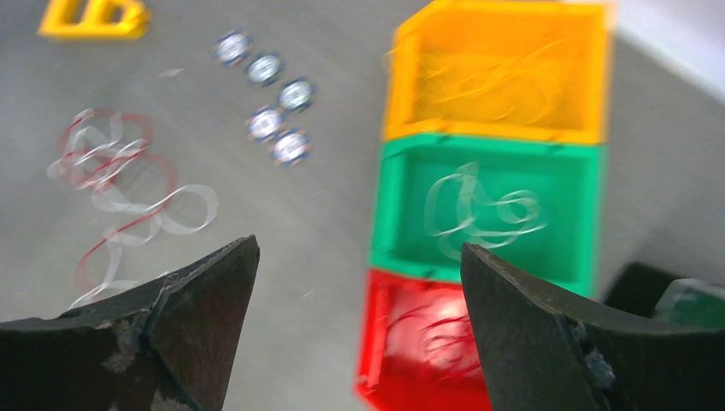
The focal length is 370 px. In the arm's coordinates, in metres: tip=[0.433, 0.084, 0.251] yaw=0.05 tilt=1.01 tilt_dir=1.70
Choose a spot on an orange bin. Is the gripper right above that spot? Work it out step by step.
Orange bin: at (499, 63)
Where the gripper would land: (388, 250)
Error right in the picture ≈ 0.114 m
Error up in the picture ≈ 0.192 m
Picture right, in the arm's axes = (cos(yaw), sin(yaw)) = (cos(0.05), sin(0.05)) = (0.999, 0.050)
Picture up, in the arm's axes = (-sin(yaw), cos(yaw)) = (-0.050, 0.999)
Move = error right * picture right + error up * picture up = 0.114 * (0.999, 0.050) + 0.192 * (-0.050, 0.999) = (0.104, 0.198) m
Goal = tip + move = (0.433, 0.084) + (0.104, 0.198) = (0.537, 0.282) m
Distance to move = sqrt(0.104^2 + 0.198^2) = 0.224 m
Lined up (within 0.02 m)? 0.224 >= 0.02, so no
